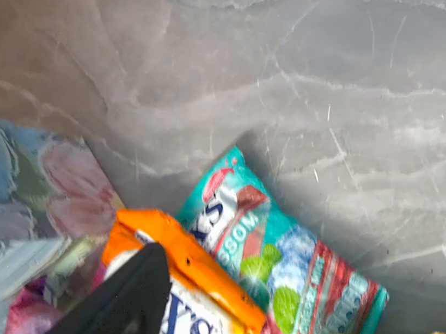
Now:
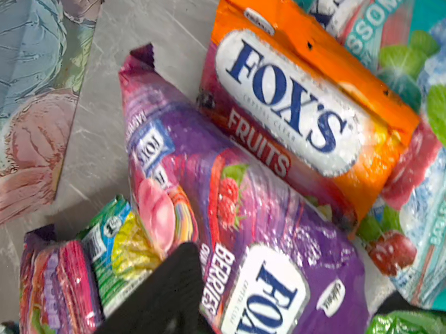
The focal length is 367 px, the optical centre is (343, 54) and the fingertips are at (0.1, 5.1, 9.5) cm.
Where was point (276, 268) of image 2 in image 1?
out of view
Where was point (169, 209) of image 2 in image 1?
out of view
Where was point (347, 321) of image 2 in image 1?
out of view
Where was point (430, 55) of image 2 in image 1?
[275, 263]
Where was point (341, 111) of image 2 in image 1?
[209, 317]
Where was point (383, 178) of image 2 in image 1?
out of view
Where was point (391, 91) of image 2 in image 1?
[247, 296]
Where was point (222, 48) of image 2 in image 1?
[111, 269]
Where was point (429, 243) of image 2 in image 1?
out of view
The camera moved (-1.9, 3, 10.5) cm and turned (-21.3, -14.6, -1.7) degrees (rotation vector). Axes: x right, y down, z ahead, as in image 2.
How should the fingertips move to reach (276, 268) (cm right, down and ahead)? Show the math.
Same point in image 1: out of view, so can't triangulate
Estimated depth: about 16.2 cm
Right of the camera: about -2.9 cm
Down from the camera: about 8.9 cm
From the fingertips = (right, down, depth) - fingertips = (-2.9, 8.9, 16.2) - (0.1, 5.1, 9.5) = (-3.0, 3.8, 6.7) cm
If I closed now, would that point be between the fingertips? no
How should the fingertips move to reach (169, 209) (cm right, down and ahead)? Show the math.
Same point in image 1: out of view, so can't triangulate
Estimated depth: about 18.5 cm
Right of the camera: about -8.8 cm
Down from the camera: about 7.3 cm
From the fingertips = (right, down, depth) - fingertips = (-8.8, 7.3, 18.5) - (0.1, 5.1, 9.5) = (-8.9, 2.2, 9.0) cm
If I closed now, would that point be between the fingertips? no
